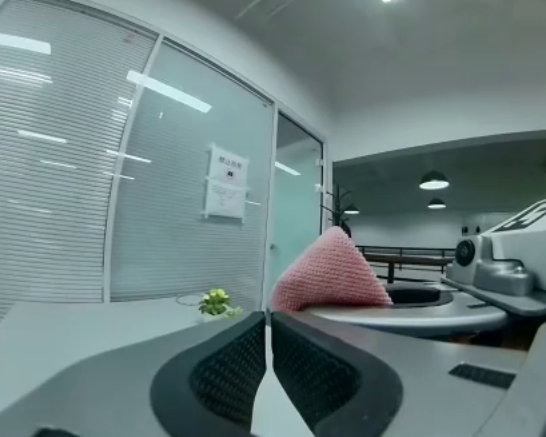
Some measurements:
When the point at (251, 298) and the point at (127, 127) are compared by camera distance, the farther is the point at (251, 298).
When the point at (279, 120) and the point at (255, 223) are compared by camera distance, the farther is the point at (279, 120).
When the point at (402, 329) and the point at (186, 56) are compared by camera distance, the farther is the point at (186, 56).
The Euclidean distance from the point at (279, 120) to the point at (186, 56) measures 1010 mm.
